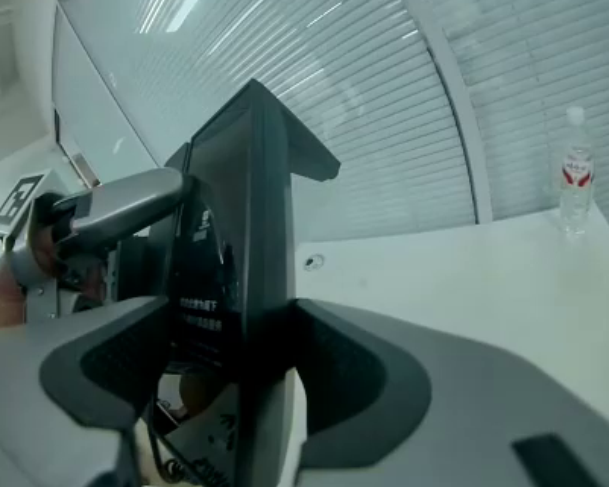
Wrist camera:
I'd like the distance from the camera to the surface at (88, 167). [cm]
176.8
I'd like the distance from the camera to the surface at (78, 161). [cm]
172.0
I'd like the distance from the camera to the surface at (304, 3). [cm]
33.7
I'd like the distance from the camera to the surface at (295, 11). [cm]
35.2
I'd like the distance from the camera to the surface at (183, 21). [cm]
40.2
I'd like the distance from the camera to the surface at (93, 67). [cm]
58.5
